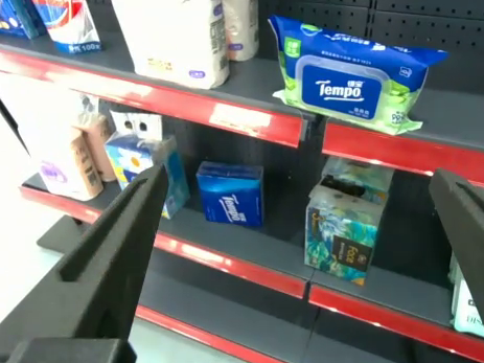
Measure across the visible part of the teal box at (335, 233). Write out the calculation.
Physical span ≈ 13.2 cm
Edges: (306, 224), (374, 245)
Span in the image = √((374 - 306)² + (245 - 224)²) = 71 px
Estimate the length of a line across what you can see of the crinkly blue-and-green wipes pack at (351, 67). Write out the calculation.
Physical span ≈ 9.6 cm
Edges: (341, 118), (358, 38)
Span in the image = √((358 - 341)² + (118 - 38)²) = 82 px
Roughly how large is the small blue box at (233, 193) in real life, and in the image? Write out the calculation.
Physical span ≈ 14.5 cm
Edges: (201, 191), (261, 196)
Span in the image = √((261 - 201)² + (196 - 191)²) = 60 px
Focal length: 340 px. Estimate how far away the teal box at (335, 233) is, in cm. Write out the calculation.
Depth = focal length · physical span / span in the image = 340 · 13.2 / 71 = 63.2 cm
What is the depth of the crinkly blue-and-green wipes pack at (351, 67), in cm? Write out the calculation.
Depth = focal length · physical span / span in the image = 340 · 9.6 / 82 = 39.8 cm
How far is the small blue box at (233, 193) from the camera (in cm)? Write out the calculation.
Depth = focal length · physical span / span in the image = 340 · 14.5 / 60 = 82.2 cm
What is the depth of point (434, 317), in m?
0.666
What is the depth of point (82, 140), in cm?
91.3
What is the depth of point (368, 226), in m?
0.597
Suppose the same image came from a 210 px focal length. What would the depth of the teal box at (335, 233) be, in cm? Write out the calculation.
Depth = focal length · physical span / span in the image = 210 · 13.2 / 71 = 39.0 cm
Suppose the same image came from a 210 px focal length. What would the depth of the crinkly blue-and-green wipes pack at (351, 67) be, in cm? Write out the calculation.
Depth = focal length · physical span / span in the image = 210 · 9.6 / 82 = 24.6 cm
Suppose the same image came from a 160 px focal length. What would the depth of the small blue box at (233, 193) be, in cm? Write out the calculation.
Depth = focal length · physical span / span in the image = 160 · 14.5 / 60 = 38.7 cm
